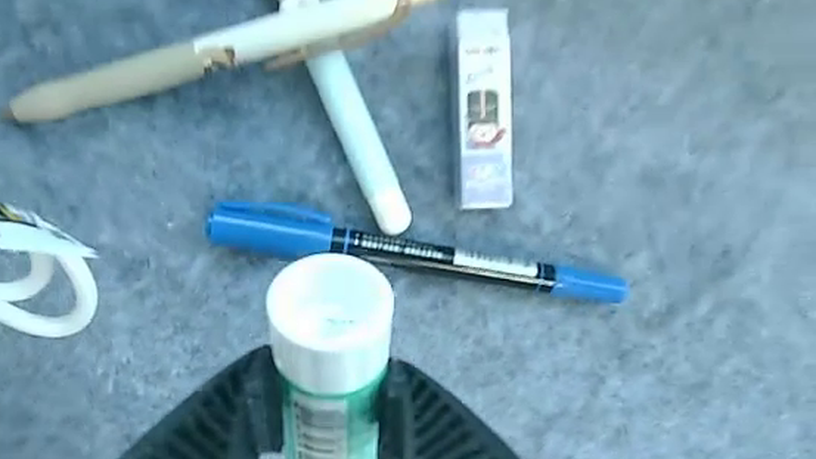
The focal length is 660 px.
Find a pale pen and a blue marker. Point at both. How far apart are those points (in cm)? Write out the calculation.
Pale pen: pixel (341, 102), depth ≈ 21.0 cm
Blue marker: pixel (418, 251), depth ≈ 21.7 cm
Offset in the image plane ≈ 5.3 cm
Depth offset = 21.7 − 21.0 = 0.7 cm
Total distance = √(offset in the image plane² + depth offset²) = √(5.3² + 0.7²) = 5.3 cm
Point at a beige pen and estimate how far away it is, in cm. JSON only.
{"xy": [227, 50], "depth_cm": 19.7}
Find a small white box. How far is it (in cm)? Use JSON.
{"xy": [484, 109], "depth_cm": 20.7}
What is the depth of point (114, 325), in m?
0.221
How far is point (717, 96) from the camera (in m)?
0.226
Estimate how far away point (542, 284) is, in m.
0.221
